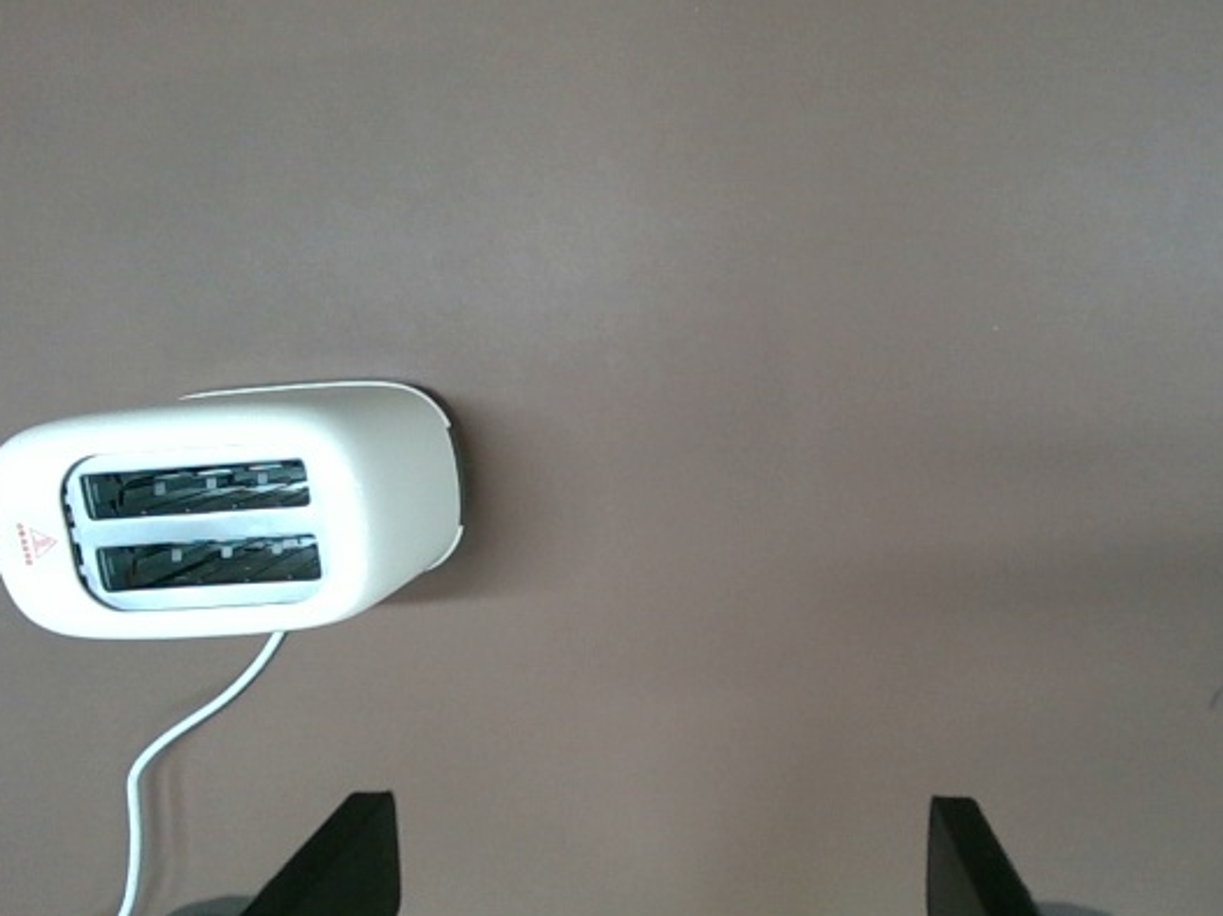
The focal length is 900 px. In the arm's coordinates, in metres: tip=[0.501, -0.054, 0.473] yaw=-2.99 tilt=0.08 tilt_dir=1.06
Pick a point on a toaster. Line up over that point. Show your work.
Toaster: pixel (222, 512)
Where the gripper would land: (737, 496)
Gap right in the picture ≈ -0.281 m
Gap up in the picture ≈ 0.018 m
Picture right, in the arm's axes = (cos(yaw), sin(yaw)) = (cos(-2.99), sin(-2.99)) = (-0.989, -0.151)
Picture up, in the arm's axes = (-sin(yaw), cos(yaw)) = (0.151, -0.989)
Move = gap right × picture right + gap up × picture up = -0.281 × (-0.989, -0.151) + 0.018 × (0.151, -0.989) = (0.281, 0.025) m
New position = tip + move = (0.501, -0.054) + (0.281, 0.025) = (0.782, -0.029) m
Distance to move = √(0.281² + 0.025²) = 0.282 m
Lined up already (within 0.02 m)? 0.282 ≥ 0.02, so no
